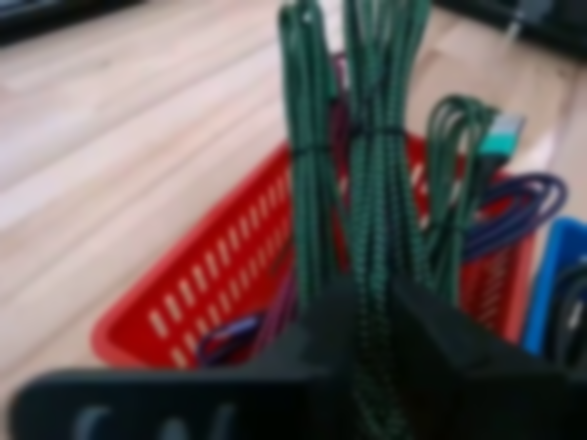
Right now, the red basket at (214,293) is 74 millimetres from the gripper tips.
